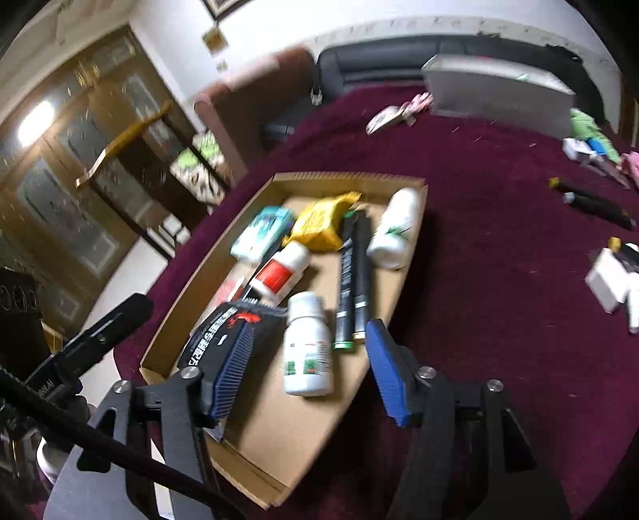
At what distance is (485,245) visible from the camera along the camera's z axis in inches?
7.49

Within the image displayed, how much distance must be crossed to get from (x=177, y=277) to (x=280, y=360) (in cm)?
21.4

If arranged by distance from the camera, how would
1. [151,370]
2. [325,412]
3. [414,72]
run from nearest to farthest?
[325,412] → [151,370] → [414,72]

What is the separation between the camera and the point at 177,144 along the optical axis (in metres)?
2.566

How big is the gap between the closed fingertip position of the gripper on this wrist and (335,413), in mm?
81

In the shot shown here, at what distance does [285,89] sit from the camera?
1286mm

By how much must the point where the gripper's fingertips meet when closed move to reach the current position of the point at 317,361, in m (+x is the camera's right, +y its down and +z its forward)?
(0.006, 0.029, 0.025)

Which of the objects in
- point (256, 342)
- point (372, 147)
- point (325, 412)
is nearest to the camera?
point (325, 412)

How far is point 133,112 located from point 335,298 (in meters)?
3.250

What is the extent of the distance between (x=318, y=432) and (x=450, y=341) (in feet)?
0.395

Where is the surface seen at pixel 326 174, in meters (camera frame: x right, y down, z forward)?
(0.028, -0.131, 0.348)

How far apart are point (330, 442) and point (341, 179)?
256 mm

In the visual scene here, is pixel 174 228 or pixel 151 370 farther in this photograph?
pixel 174 228

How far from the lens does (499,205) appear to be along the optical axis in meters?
0.206

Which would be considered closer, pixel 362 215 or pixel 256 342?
pixel 256 342

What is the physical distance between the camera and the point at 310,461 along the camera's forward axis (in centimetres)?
13.7

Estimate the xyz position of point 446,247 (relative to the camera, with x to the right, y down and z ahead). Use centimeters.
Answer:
(13.2, -1.5, 20.7)

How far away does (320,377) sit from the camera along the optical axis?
0.149 metres

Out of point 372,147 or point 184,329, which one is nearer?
point 184,329

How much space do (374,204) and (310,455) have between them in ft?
0.830

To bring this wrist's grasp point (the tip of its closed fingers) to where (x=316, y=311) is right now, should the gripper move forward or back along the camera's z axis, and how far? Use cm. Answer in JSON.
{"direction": "forward", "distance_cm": 5.3}

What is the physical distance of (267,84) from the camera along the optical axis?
3.869 ft

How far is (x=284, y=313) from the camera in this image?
20.9cm

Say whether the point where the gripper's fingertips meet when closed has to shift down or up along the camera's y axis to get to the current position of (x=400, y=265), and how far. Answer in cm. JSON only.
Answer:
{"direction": "up", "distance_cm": 3.4}

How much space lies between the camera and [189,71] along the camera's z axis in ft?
6.288

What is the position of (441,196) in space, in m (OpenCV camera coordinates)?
(0.153, -0.075, 0.244)

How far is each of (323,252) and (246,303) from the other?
0.094m
